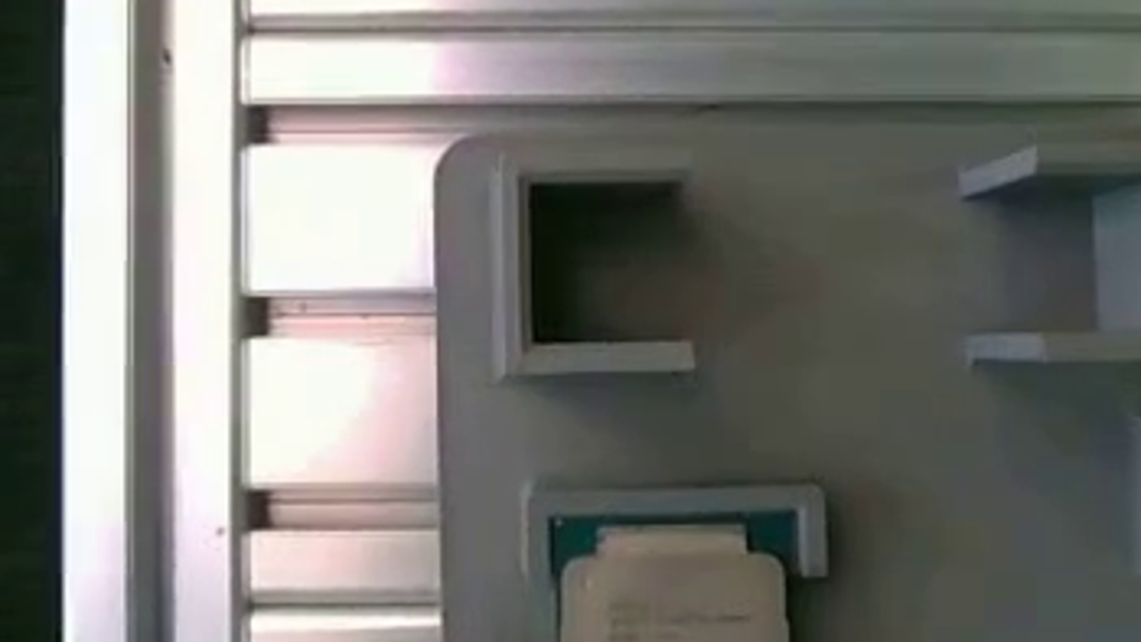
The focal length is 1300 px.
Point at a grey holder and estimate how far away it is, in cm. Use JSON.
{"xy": [1106, 226], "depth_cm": 26.0}
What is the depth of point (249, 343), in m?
0.268
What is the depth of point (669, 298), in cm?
26.4
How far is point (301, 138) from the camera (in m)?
0.273
